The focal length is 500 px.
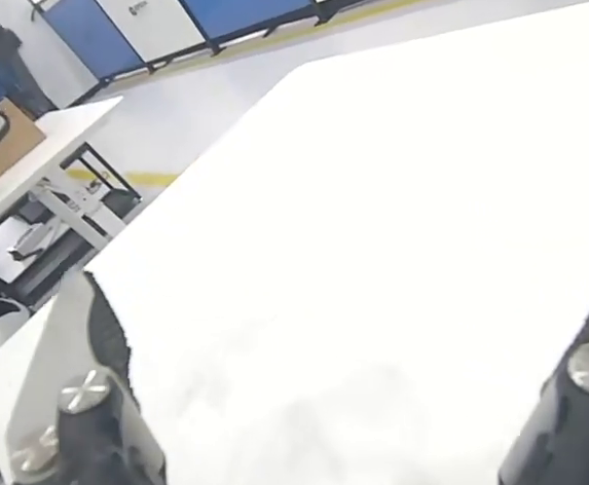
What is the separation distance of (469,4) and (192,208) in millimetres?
1949

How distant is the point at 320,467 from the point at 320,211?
0.213m

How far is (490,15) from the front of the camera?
5.847 feet

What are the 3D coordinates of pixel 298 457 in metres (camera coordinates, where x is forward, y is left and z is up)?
(0.241, -0.006, -0.112)

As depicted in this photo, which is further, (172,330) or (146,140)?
(146,140)

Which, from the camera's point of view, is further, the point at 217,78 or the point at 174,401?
the point at 217,78

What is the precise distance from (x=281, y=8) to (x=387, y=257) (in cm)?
317.1

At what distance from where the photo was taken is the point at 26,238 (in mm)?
2458

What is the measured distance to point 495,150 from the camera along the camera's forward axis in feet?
1.054

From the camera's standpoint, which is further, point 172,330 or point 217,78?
point 217,78

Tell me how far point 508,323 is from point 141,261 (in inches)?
15.29

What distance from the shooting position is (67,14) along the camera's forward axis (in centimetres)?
451.7

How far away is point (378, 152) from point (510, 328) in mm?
221

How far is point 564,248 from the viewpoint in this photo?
237 millimetres

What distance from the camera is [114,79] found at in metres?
4.965

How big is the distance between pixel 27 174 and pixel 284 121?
112.0 cm

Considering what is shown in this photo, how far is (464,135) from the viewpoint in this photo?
354 mm

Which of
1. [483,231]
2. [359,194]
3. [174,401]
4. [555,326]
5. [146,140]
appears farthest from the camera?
[146,140]

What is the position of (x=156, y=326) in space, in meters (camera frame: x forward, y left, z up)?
(0.407, 0.109, -0.070)

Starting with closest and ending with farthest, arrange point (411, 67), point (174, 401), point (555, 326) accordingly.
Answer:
1. point (555, 326)
2. point (174, 401)
3. point (411, 67)

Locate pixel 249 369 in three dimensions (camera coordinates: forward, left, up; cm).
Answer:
(30.9, 2.4, -8.3)

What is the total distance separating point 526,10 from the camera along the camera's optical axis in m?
1.666

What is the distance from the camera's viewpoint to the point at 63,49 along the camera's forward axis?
4.834m
